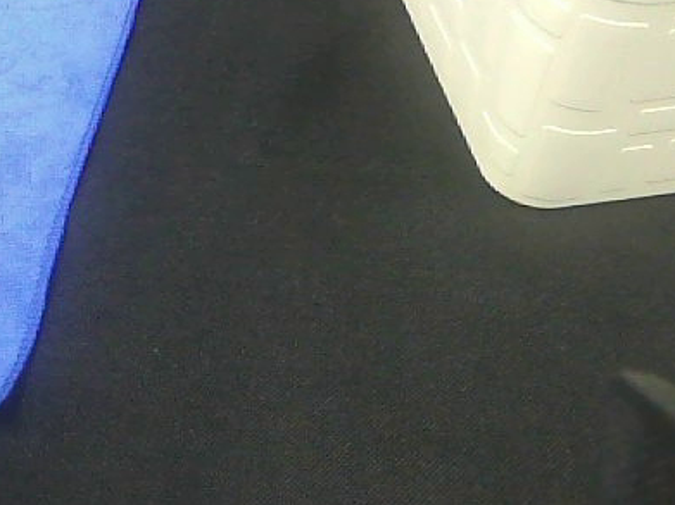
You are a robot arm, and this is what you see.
**Gripper needs to go left or right to reach the white bin at [561, 45]? Format: JSON**
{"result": "right"}

**Before grasping, in my camera's picture, do I need to go up or down to point straight at the white bin at [561, 45]? Format: JSON**
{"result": "up"}

